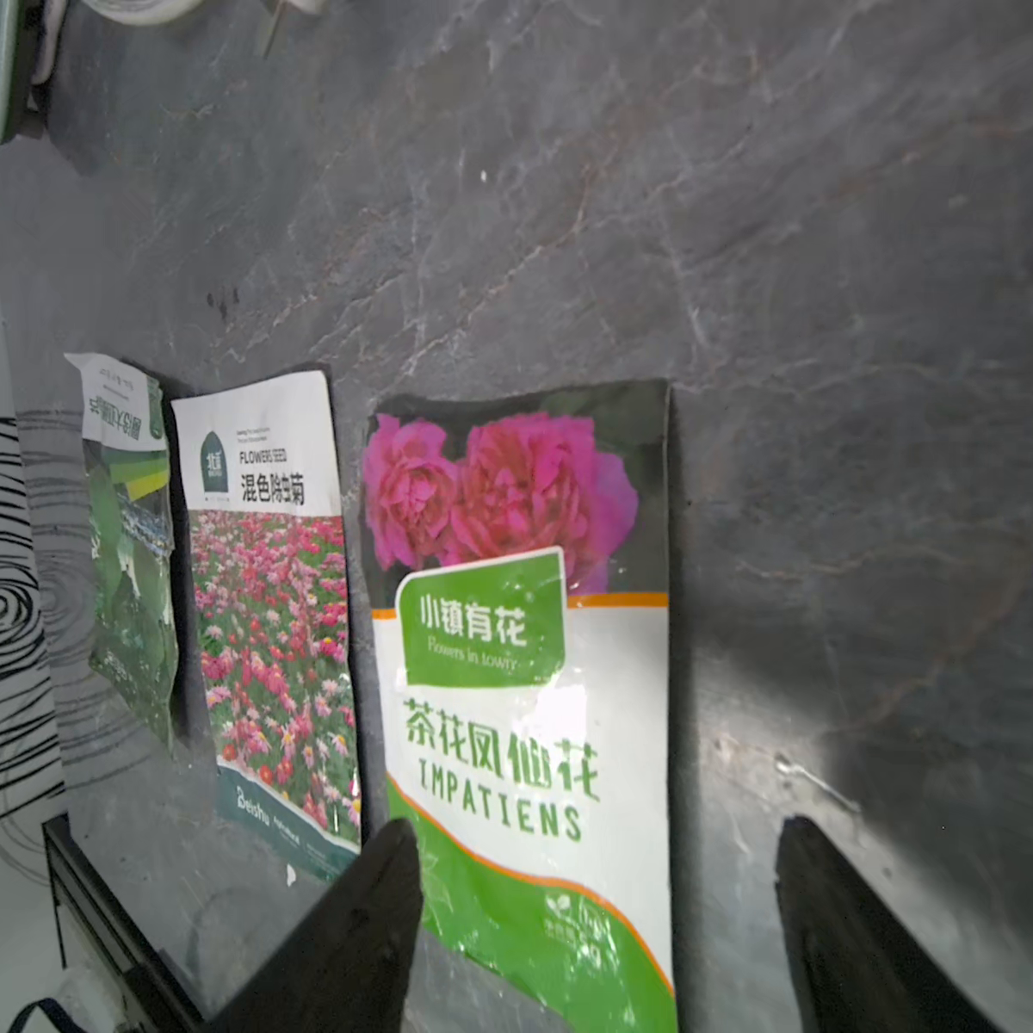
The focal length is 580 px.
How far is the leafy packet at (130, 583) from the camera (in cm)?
28.3
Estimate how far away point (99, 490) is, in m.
0.31
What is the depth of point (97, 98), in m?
0.27
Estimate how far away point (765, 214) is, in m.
0.10
